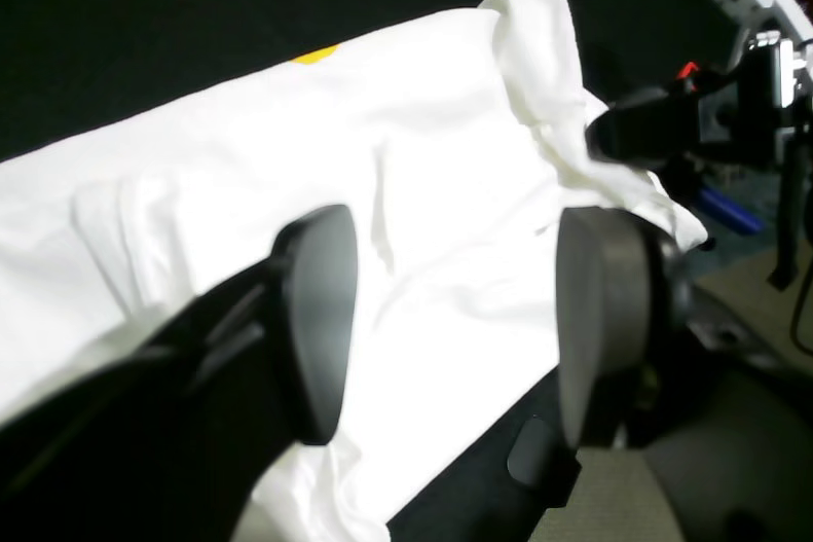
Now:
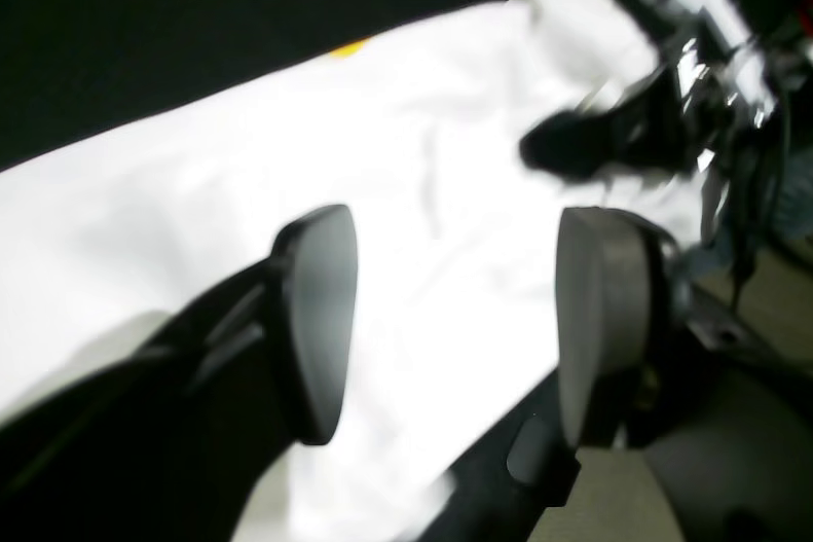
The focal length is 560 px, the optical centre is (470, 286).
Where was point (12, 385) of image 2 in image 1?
[11, 385]
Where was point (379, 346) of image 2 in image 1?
[379, 346]
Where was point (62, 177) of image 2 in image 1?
[60, 177]
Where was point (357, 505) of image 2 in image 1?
[356, 506]
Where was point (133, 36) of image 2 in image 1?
[132, 35]
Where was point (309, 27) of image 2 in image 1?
[309, 26]
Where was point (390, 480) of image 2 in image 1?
[389, 481]
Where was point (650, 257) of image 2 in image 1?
on the gripper
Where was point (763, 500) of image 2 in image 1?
on the gripper
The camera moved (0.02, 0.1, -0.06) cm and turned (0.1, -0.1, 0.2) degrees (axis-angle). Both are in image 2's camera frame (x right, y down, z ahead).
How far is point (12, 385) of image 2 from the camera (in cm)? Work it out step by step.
Same point in image 1: (11, 385)
Lens distortion: small
Without the rotation = (11, 385) rotated by (-0.1, 0.1, -0.2) degrees = (13, 387)
Parallax in y = 387 - 385 = 2 px, too small to triangulate
Depth ≈ 18.2 cm
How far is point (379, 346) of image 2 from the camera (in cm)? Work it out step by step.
Same point in image 1: (379, 346)
Lens distortion: small
Without the rotation = (379, 346) rotated by (-0.1, 0.1, -0.2) degrees = (380, 347)
Parallax in x = 380 - 379 = 1 px, too small to triangulate
Depth ≈ 24.7 cm
